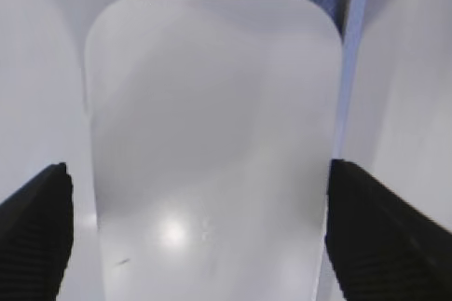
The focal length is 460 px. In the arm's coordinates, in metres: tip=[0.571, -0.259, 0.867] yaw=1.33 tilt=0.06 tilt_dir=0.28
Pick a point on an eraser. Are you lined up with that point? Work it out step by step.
Eraser: pixel (210, 95)
Spot straight below the gripper: (197, 178)
Error right in the image ≈ 0.003 m
Error up in the image ≈ 0.024 m
Image right, in the arm's axes = (cos(yaw), sin(yaw)) = (cos(1.33), sin(1.33)) = (0.238, 0.971)
Image up, in the arm's axes = (-sin(yaw), cos(yaw)) = (-0.971, 0.238)
Move = error right × image right + error up × image up = 0.003 × (0.238, 0.971) + 0.024 × (-0.971, 0.238) = (-0.023, 0.009) m
Goal = tip + move = (0.571, -0.259) + (-0.023, 0.009) = (0.548, -0.250) m
Length of the move = √((-0.023)² + 0.009²) = 0.025 m
Lined up (within 0.02 m)? 0.025 ≥ 0.02, so no
